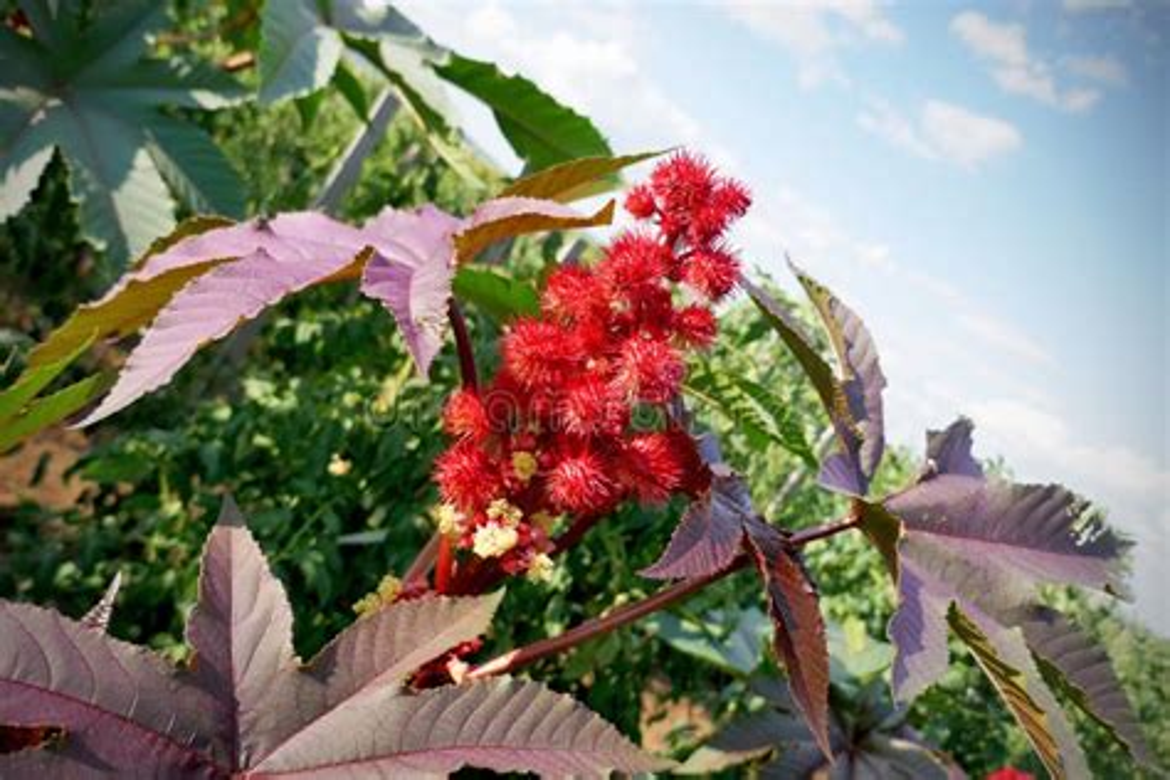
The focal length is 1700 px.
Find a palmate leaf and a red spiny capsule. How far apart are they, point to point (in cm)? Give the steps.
Palmate leaf: at (304, 262), depth ≈ 63.8 cm
Red spiny capsule: at (650, 369), depth ≈ 59.1 cm
Difference in the image plane ≈ 13.4 cm
Depth difference = 63.8 - 59.1 = 4.7 cm
Total distance = √(difference in the image plane² + depth difference²) = √(13.4² + 4.7²) = 14.2 cm
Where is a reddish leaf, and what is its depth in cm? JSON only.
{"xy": [796, 625], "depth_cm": 61.0}
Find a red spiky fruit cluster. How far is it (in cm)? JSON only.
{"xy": [596, 376], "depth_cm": 60.1}
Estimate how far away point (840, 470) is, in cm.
67.5
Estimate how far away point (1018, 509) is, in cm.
68.2
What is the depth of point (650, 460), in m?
0.611
